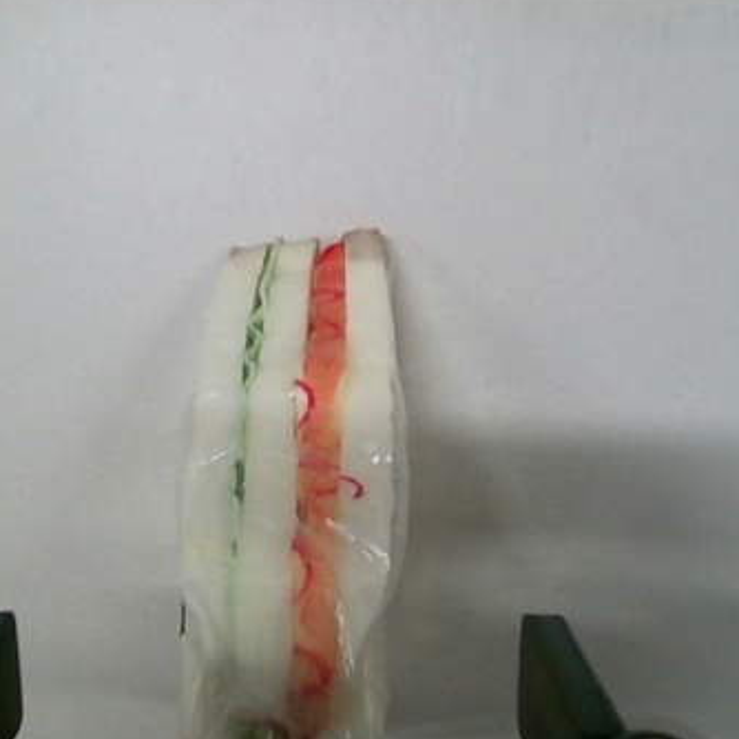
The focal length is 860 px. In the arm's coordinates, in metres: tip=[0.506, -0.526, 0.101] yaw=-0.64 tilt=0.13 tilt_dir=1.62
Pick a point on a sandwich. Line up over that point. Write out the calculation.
Sandwich: pixel (293, 543)
Where the gripper would land: (285, 604)
Gap right in the image ≈ 0.000 m
Gap up in the image ≈ 0.010 m
Image right, in the arm's axes = (cos(yaw), sin(yaw)) = (cos(-0.64), sin(-0.64)) = (0.802, -0.597)
Image up, in the arm's axes = (-sin(yaw), cos(yaw)) = (0.597, 0.802)
Move = gap right × image right + gap up × image up = 0.000 × (0.802, -0.597) + 0.010 × (0.597, 0.802) = (0.006, 0.008) m
New position = tip + move = (0.506, -0.526) + (0.006, 0.008) = (0.512, -0.518) m
Length of the move = √(0.006² + 0.008²) = 0.010 m
Lined up before the move (within 0.02 m)? 0.010 < 0.02, so yes
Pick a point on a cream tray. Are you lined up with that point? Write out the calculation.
Cream tray: pixel (733, 209)
Where the gripper would land: (285, 604)
Gap right in the image ≈ 0.119 m
Gap up in the image ≈ 0.087 m
Image right, in the arm's axes = (cos(yaw), sin(yaw)) = (cos(-0.64), sin(-0.64)) = (0.802, -0.597)
Image up, in the arm's axes = (-sin(yaw), cos(yaw)) = (0.597, 0.802)
Move = gap right × image right + gap up × image up = 0.119 × (0.802, -0.597) + 0.087 × (0.597, 0.802) = (0.147, -0.001) m
New position = tip + move = (0.506, -0.526) + (0.147, -0.001) = (0.653, -0.527) m
Length of the move = √(0.147² + (-0.001)²) = 0.147 m
Lined up (within 0.02 m)? 0.147 ≥ 0.02, so no
